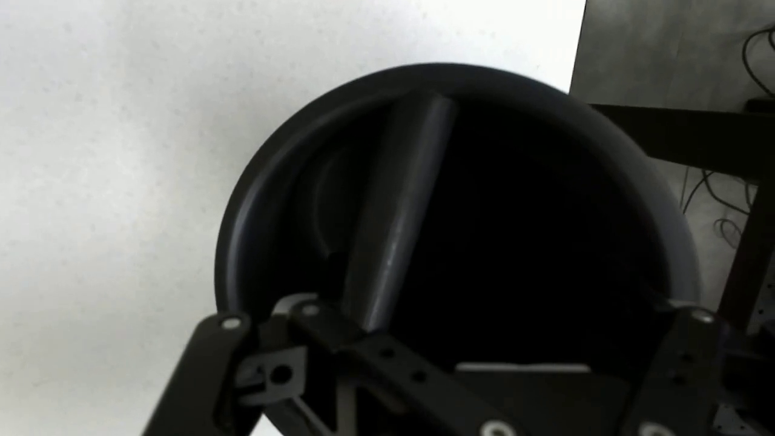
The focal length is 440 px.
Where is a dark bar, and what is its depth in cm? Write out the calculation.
Location: (400, 212)
Edge pixels: (365, 201), (423, 219)
Size in pixels = √((423 - 365)² + (219 - 201)²) = 61 px
Actual size ≈ 2.2 cm
Depth = focal length · actual size / size in pixels = 440 · 2.2 / 61 = 15.9 cm
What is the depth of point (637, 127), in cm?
77.3
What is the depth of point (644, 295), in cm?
12.9
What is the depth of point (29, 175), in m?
0.292
